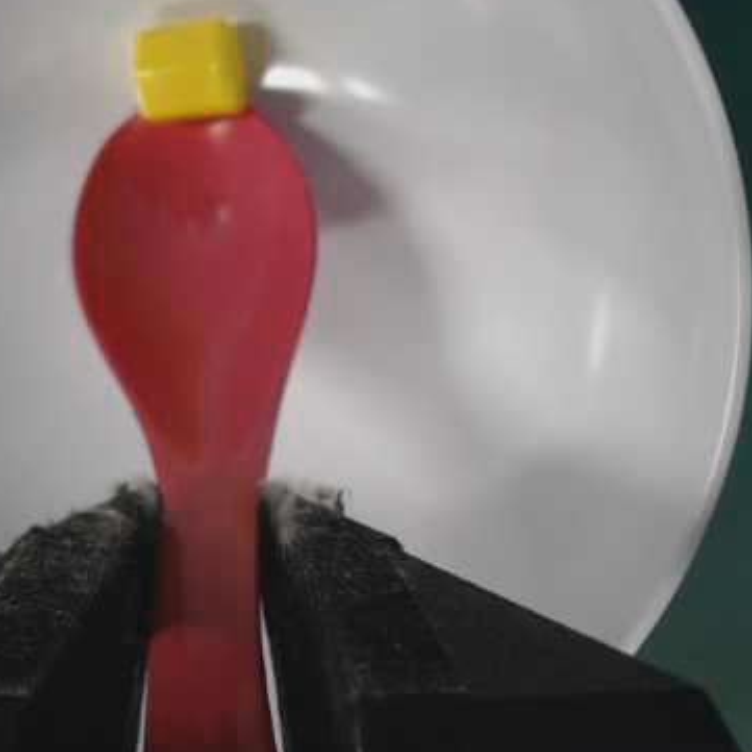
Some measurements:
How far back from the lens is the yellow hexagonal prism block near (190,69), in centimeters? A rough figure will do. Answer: 19
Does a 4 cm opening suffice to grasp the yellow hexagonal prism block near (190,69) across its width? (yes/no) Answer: yes
